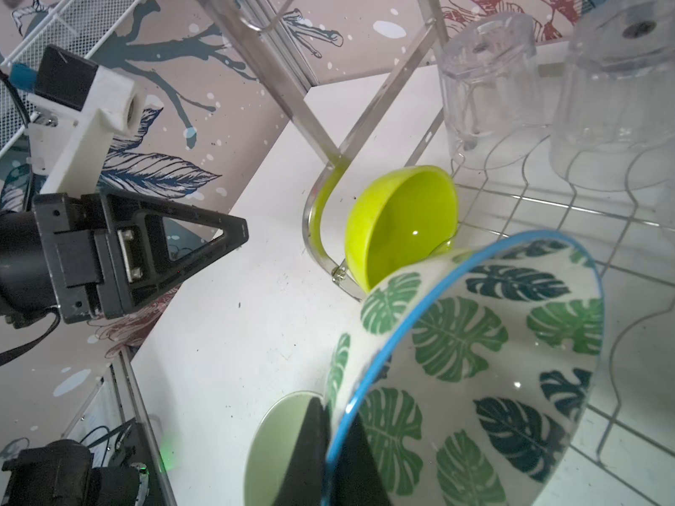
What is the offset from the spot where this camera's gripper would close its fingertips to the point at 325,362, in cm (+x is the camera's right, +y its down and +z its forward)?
(-1.1, 7.0, 23.9)

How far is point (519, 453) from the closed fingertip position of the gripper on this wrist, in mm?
100

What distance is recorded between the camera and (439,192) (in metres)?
0.233

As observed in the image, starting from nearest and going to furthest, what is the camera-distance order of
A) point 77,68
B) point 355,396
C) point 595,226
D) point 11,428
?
point 355,396
point 77,68
point 595,226
point 11,428

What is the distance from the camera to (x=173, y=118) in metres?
0.574

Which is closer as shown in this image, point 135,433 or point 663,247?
point 663,247

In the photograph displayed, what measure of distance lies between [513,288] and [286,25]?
73.5 cm

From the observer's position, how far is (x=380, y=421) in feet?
0.410

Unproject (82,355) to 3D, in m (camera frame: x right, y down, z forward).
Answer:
(-0.521, 0.195, 0.571)

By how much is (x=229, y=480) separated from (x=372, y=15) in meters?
0.704

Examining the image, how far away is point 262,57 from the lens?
0.172 meters

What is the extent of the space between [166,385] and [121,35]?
22.65 inches

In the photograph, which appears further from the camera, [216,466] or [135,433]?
[135,433]

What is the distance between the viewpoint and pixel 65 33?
415 mm

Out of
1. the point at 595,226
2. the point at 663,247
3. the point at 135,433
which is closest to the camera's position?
the point at 663,247

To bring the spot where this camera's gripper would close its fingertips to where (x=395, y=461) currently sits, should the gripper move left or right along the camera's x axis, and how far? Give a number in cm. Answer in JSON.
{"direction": "right", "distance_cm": 2.8}

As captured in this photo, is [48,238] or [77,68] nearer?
[48,238]

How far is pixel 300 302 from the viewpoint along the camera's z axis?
0.397 meters

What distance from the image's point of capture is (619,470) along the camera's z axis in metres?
0.186

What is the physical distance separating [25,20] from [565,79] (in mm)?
697

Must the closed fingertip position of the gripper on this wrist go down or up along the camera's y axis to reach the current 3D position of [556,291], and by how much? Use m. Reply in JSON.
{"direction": "up", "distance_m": 0.034}

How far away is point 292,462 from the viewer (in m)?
0.068

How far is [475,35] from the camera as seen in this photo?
0.759 feet

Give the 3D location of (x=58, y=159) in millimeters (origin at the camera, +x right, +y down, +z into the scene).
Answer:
(-171, -54, 170)

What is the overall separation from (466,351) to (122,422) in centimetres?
61.0

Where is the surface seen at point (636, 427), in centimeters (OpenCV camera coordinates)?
(19.4, 10.6, 19.0)

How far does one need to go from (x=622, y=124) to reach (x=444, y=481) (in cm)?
23.5
